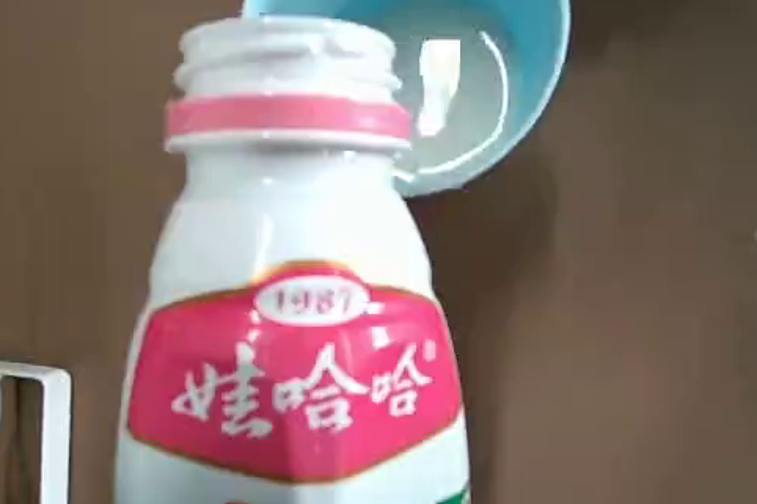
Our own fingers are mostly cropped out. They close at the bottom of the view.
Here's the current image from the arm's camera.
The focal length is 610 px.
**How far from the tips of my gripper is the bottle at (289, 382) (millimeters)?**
84

